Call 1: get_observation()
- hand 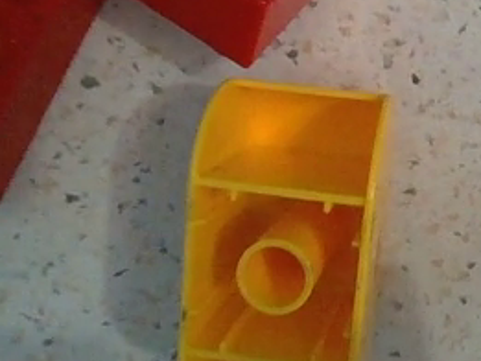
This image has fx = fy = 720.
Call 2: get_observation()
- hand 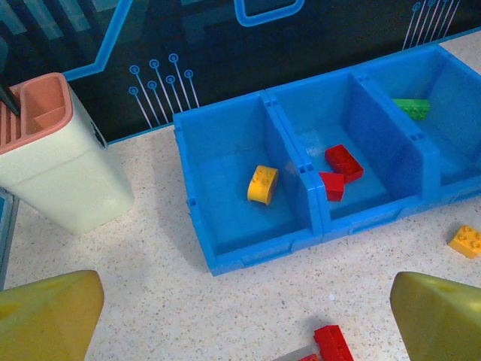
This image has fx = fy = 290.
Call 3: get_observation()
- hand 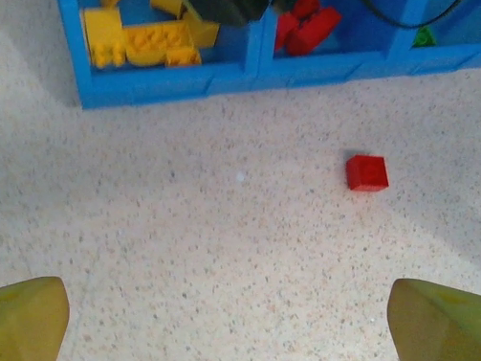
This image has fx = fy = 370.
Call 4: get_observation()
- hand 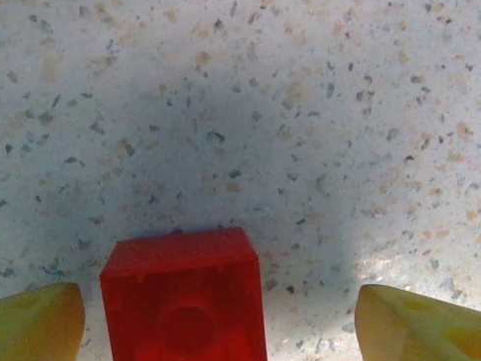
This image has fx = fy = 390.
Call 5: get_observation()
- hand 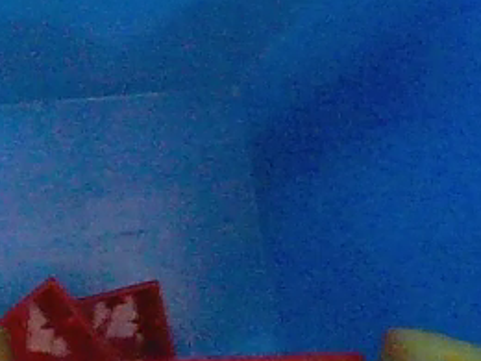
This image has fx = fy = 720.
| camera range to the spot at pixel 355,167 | 0.13 metres |
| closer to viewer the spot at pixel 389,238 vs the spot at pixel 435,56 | the spot at pixel 435,56 |
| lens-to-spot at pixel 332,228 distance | 0.14 metres |
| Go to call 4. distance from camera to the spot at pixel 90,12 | 0.09 metres |
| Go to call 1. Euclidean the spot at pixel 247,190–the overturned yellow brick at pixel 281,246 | 0.01 metres |
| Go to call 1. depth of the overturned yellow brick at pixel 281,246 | 0.12 metres |
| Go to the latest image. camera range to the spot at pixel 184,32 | 0.14 metres |
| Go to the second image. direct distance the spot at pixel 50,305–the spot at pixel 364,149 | 0.50 metres |
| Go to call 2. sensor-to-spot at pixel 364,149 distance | 0.50 metres |
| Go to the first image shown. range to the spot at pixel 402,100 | 0.15 metres |
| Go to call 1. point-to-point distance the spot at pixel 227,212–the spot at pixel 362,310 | 0.03 metres |
